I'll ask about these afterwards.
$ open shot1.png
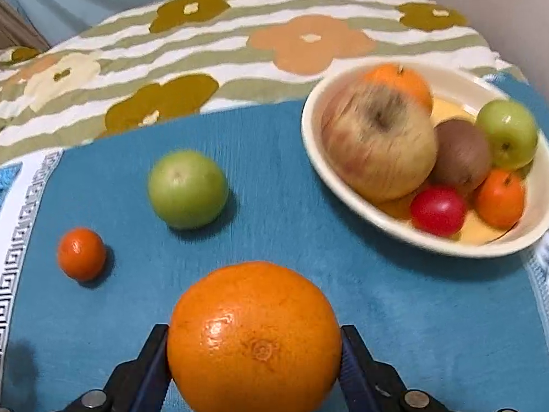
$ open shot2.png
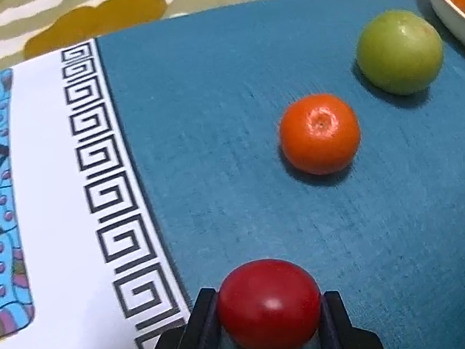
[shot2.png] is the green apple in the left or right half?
right
